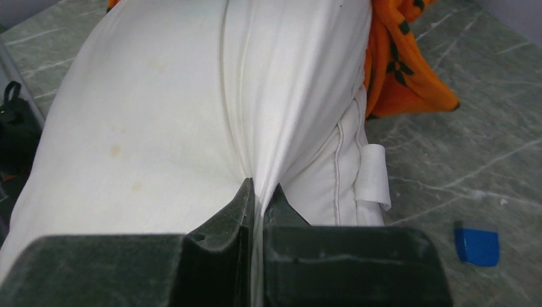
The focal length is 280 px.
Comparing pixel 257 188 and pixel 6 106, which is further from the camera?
pixel 6 106

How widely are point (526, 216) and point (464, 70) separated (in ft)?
0.768

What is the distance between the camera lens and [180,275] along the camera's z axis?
33mm

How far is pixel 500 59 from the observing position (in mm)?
448

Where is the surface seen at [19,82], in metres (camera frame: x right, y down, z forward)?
(-0.445, -0.121, 0.476)

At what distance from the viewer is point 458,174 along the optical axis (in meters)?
0.390

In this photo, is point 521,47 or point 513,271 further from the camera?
point 521,47

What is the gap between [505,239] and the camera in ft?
1.179

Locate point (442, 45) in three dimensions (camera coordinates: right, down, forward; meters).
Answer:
(0.280, -0.180, 0.462)

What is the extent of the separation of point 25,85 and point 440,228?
0.694 meters

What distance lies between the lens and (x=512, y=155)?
39.5 centimetres

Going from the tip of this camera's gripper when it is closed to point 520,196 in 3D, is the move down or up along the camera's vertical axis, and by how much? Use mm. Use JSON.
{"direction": "down", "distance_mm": 42}

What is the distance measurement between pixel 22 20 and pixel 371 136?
2.210ft

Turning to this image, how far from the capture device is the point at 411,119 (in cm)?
42.0

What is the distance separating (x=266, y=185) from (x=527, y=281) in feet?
1.351

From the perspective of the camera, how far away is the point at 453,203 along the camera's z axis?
0.377m

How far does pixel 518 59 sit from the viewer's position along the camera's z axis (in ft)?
1.463

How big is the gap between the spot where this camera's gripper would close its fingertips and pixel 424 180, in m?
0.323

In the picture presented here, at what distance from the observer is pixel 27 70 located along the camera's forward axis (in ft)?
1.584

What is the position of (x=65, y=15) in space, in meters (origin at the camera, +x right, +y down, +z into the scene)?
(-0.401, -0.261, 0.522)

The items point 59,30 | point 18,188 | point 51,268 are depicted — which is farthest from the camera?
point 59,30

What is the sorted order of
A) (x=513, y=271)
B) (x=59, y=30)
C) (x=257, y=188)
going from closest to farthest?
(x=257, y=188), (x=513, y=271), (x=59, y=30)

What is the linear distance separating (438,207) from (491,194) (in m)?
0.078

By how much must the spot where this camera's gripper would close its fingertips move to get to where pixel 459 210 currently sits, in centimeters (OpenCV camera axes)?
(25.6, 6.1, 22.4)

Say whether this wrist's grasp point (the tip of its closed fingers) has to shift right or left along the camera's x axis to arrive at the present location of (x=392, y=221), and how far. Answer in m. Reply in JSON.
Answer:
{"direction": "right", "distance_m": 0.163}

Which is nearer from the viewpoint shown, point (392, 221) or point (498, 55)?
point (392, 221)

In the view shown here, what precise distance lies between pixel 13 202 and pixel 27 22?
14.11 inches
